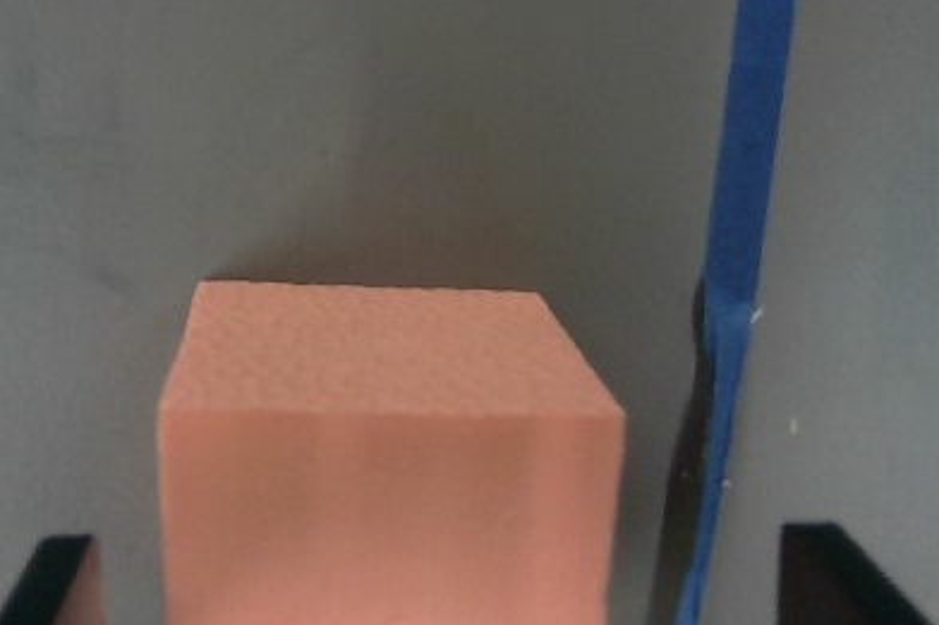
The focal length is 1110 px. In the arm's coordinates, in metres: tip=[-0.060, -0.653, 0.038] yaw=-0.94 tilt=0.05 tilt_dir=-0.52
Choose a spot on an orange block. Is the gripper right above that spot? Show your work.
Orange block: pixel (389, 463)
Going straight down, the gripper lands at: (432, 555)
Gap right in the image ≈ -0.007 m
Gap up in the image ≈ 0.023 m
Image right, in the arm's axes = (cos(yaw), sin(yaw)) = (cos(-0.94), sin(-0.94)) = (0.590, -0.808)
Image up, in the arm's axes = (-sin(yaw), cos(yaw)) = (0.808, 0.590)
Move = gap right × image right + gap up × image up = -0.007 × (0.590, -0.808) + 0.023 × (0.808, 0.590) = (0.014, 0.019) m
Goal = tip + move = (-0.060, -0.653) + (0.014, 0.019) = (-0.046, -0.634) m
Distance to move = √(0.014² + 0.019²) = 0.024 m
Lined up (within 0.02 m)? 0.024 ≥ 0.02, so no
